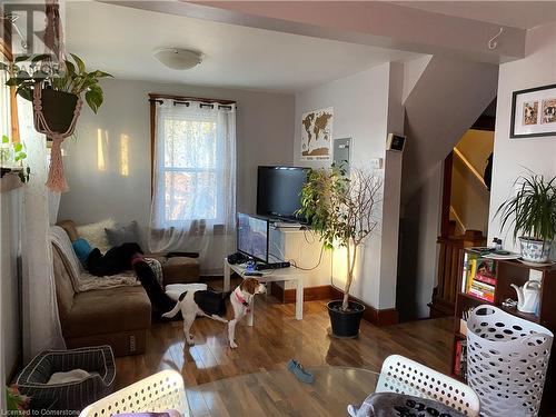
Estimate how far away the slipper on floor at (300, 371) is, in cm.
233.4
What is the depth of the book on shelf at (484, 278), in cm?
259.5
